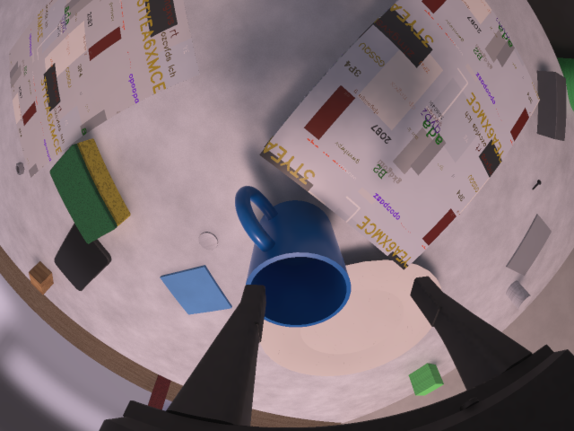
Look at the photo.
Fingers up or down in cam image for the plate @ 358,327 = Down
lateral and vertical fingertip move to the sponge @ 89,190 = 0.208 m left, 0.038 m up
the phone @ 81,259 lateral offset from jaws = 0.305 m left
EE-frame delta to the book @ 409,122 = 0.058 m right, 0.084 m up, 0.064 m forward
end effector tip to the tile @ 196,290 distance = 0.199 m
